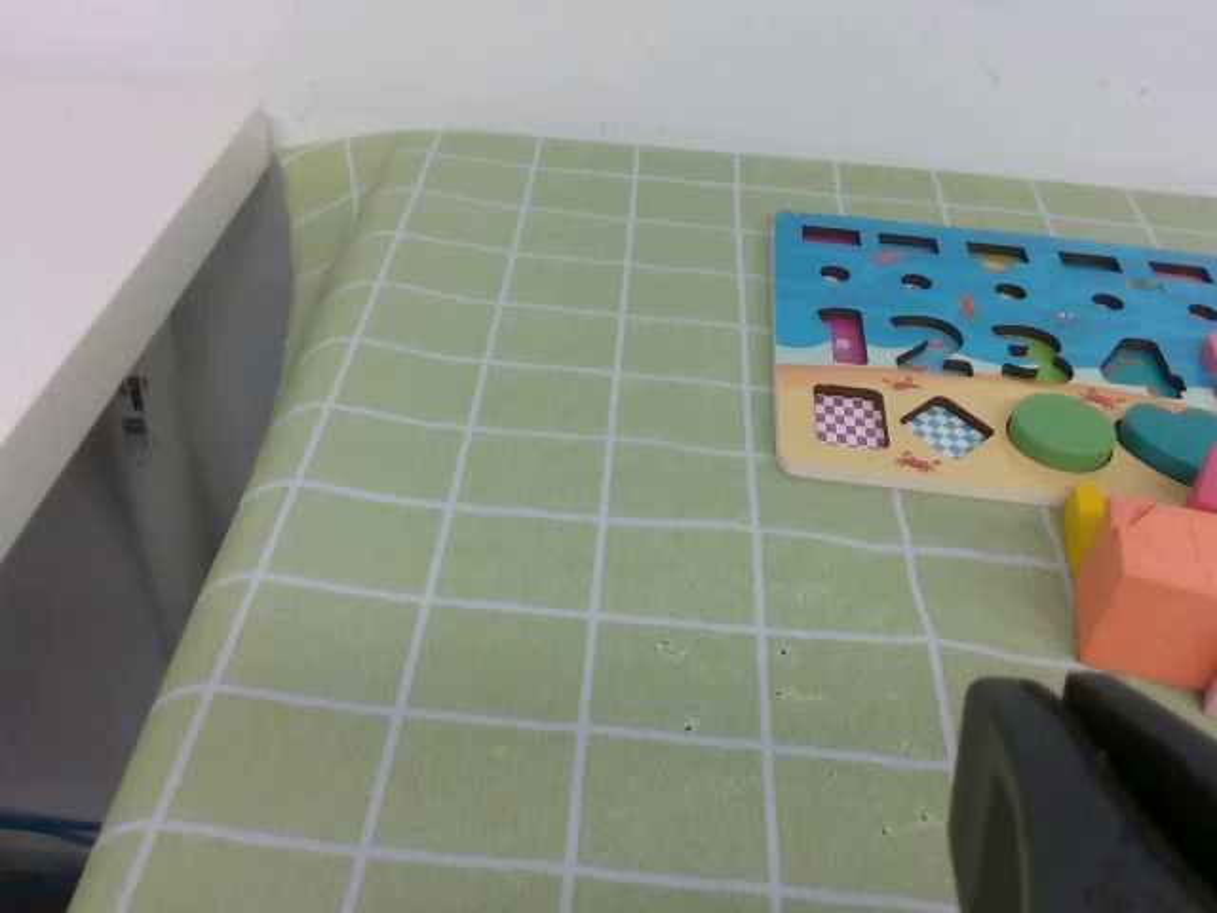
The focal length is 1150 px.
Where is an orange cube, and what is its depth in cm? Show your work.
Pixel: (1151, 590)
Opposite edges: (1140, 499), (1140, 678)
Size in pixels = 678 - 499 = 179 px
Physical size ≈ 5.1 cm
Distance = focal length * physical size / size in pixels = 1150 * 5.1 / 179 = 32.8 cm
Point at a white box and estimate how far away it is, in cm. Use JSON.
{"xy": [115, 324], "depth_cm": 44.9}
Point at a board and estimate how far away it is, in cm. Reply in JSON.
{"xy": [818, 453], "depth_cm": 40.2}
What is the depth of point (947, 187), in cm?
59.5
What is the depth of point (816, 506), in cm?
38.5
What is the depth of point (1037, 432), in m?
0.407
